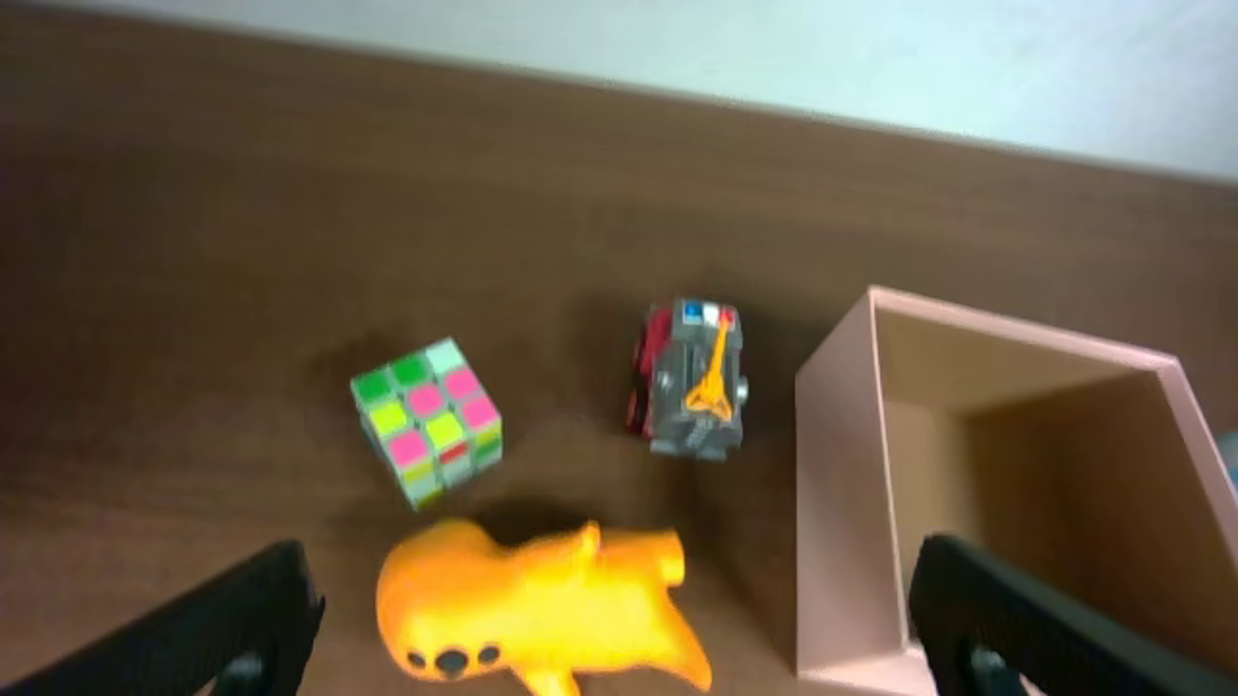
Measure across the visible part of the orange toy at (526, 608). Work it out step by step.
Actual size ≈ 13.0 cm
Edge pixels: (376, 608), (676, 608)
Apparent size = 676 - 376 = 300 px
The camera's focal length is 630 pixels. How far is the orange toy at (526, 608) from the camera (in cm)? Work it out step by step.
Distance from the camera = focal length * actual size / apparent size = 630 * 13.0 / 300 = 27.3 cm
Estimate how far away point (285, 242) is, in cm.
41.8
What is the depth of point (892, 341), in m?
0.37
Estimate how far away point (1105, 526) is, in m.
0.36
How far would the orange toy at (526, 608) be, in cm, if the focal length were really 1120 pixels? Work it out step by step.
Distance from the camera = focal length * actual size / apparent size = 1120 * 13.0 / 300 = 48.5 cm
